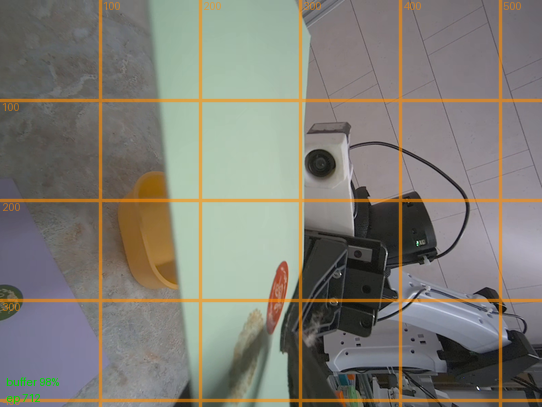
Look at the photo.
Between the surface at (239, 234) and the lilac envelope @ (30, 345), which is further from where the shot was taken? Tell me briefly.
The lilac envelope @ (30, 345) is further away.
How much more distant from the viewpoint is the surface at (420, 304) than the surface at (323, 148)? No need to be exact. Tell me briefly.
The surface at (420, 304) is 6 inches farther back.
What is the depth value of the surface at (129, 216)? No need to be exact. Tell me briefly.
I'd say 11 inches.
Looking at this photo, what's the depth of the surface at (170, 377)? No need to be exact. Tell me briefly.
About 12 inches.
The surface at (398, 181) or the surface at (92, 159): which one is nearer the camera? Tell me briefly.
The surface at (92, 159).
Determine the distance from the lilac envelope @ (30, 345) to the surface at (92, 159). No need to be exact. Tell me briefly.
It's about 8 inches.
